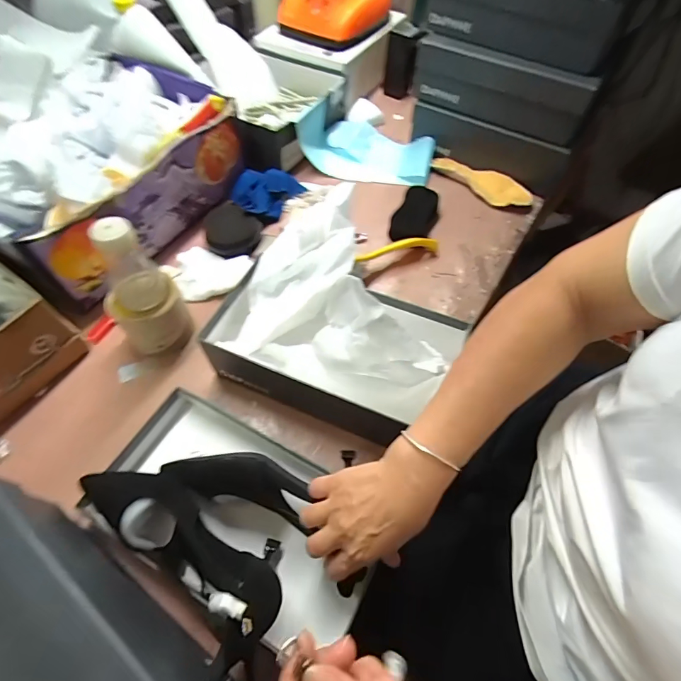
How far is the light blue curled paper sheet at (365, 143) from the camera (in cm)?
78.3
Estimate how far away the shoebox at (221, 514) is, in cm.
41.7
